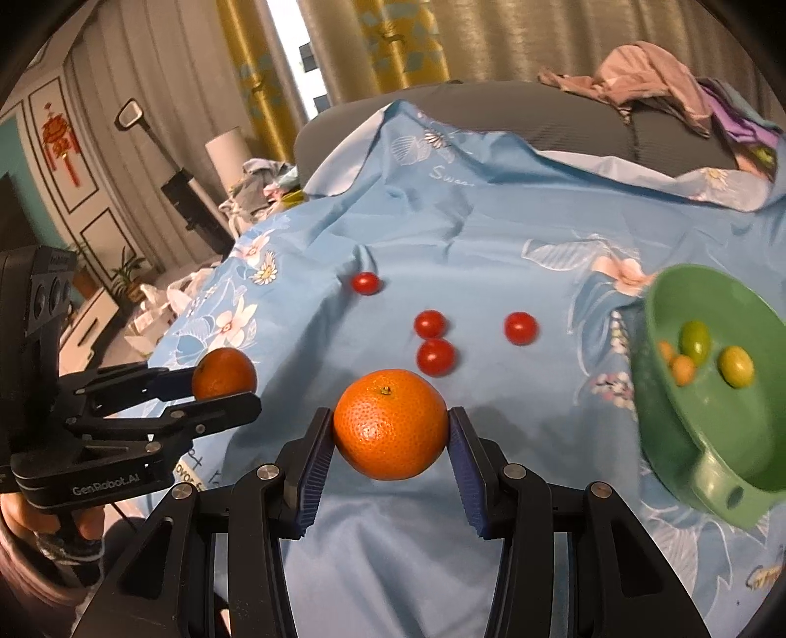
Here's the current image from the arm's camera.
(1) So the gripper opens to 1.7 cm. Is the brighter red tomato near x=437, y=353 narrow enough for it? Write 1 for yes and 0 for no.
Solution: 0
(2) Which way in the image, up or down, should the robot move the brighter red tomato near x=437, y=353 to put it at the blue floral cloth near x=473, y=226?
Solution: up
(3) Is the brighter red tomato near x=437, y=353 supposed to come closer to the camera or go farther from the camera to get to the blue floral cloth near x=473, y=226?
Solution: farther
